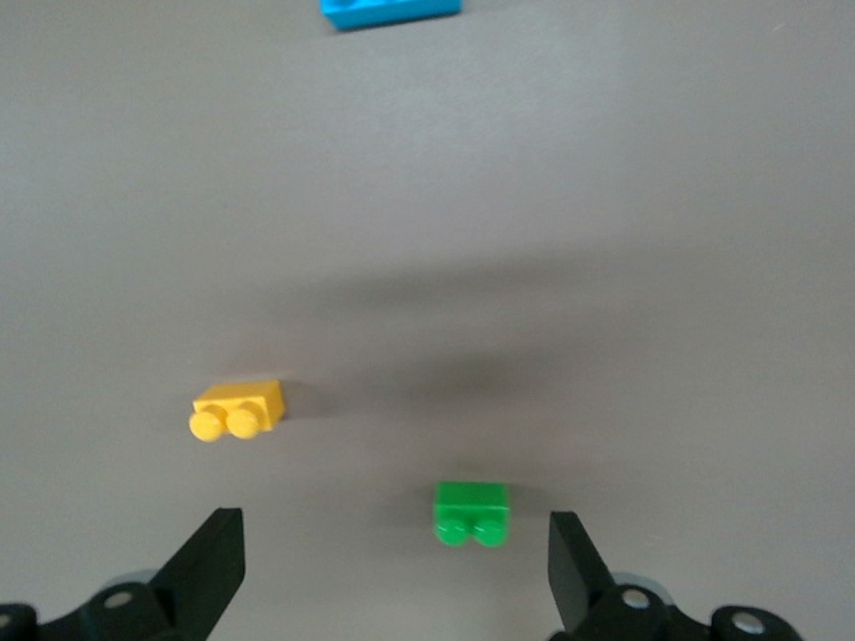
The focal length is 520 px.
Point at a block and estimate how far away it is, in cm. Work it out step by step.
Location: (245, 410)
Edges: (192, 414), (285, 407)
Size in pixels = √((285 − 192)² + (414 − 407)²) = 93 px
Real size ≈ 7.6 cm
Distance = focal length × real size / size in pixels = 520 × 7.6 / 93 = 42.5 cm
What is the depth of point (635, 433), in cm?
45.9
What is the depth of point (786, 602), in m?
0.502
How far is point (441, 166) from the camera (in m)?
0.403
